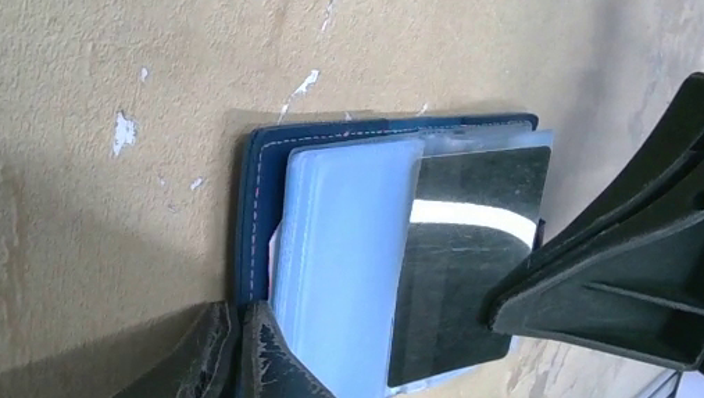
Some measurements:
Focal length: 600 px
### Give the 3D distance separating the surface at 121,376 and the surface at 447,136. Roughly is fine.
Roughly 12 centimetres.

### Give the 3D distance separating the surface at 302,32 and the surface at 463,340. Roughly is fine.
Roughly 13 centimetres.

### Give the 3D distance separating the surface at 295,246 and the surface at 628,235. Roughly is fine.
Roughly 13 centimetres.

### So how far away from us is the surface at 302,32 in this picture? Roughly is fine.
Its depth is about 15 centimetres.

